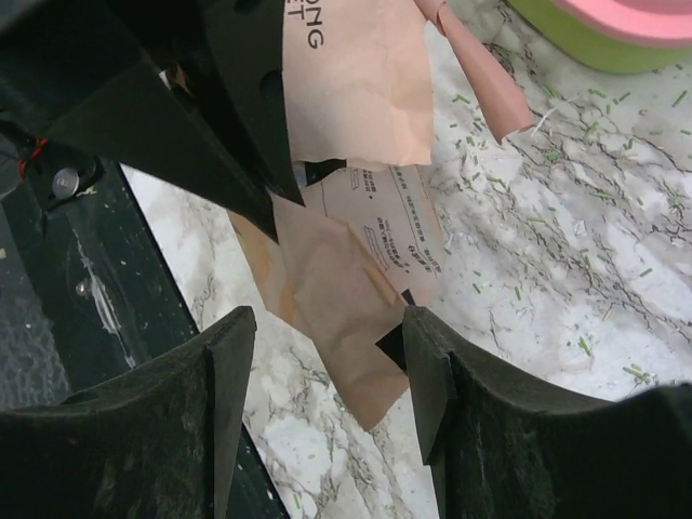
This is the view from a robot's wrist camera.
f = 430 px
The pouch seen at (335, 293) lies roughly 1.0 cm from the fingertips.
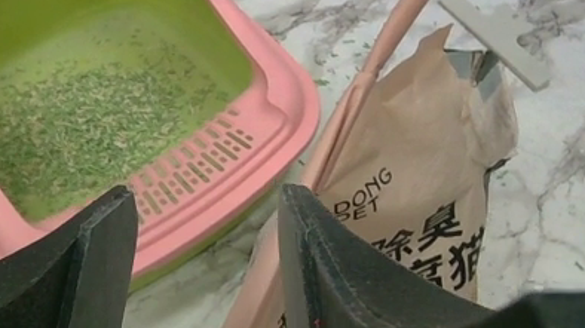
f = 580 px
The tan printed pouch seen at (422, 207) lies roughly 13.0 cm from the fingertips.
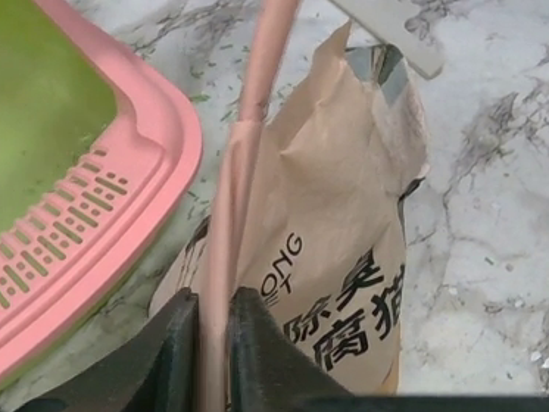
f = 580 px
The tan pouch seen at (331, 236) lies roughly 5.8 cm from the fingertips.
